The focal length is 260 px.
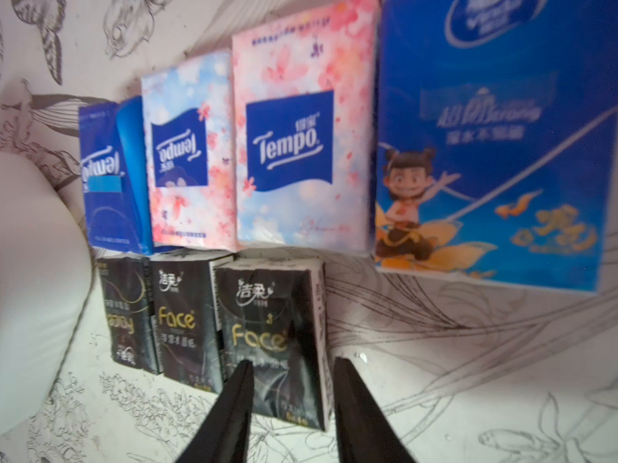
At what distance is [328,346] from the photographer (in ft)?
0.391

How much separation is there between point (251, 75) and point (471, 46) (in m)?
0.066

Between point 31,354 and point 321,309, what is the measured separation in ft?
0.723

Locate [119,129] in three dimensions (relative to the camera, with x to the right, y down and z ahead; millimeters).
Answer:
(-93, -47, 120)

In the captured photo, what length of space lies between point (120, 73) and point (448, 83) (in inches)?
7.47

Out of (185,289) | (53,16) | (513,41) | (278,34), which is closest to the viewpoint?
(513,41)

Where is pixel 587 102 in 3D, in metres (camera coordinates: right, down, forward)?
(0.061, -0.026, 0.061)

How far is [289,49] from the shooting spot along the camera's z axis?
0.084m

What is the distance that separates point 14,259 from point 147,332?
0.307ft

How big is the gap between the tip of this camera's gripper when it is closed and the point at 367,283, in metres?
0.045

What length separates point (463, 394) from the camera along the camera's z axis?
4.10 inches

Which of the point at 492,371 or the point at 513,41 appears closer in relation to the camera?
the point at 513,41

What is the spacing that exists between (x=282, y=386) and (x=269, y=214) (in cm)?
6.7

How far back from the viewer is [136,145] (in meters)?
0.120

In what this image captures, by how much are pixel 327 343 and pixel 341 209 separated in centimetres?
6.3

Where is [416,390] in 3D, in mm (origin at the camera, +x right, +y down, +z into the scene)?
(44, 61, 111)

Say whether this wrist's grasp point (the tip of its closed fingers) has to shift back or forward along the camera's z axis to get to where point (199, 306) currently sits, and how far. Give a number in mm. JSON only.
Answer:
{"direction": "forward", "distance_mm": 26}

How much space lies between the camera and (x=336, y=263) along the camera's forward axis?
0.386 feet

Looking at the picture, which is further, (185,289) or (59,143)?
(59,143)

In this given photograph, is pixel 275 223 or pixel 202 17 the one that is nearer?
pixel 275 223

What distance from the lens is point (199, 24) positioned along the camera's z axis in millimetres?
131

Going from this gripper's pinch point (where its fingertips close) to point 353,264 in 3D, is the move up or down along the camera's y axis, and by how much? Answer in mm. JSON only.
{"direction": "up", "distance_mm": 36}

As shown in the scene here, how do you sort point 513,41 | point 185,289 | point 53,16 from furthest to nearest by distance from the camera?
point 53,16
point 185,289
point 513,41

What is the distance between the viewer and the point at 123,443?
0.673 ft

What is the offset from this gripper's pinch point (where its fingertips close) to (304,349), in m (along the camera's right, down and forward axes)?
(0.003, -0.006, 0.006)

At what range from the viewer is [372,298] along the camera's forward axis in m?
0.113

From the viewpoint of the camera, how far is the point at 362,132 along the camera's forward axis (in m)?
0.082
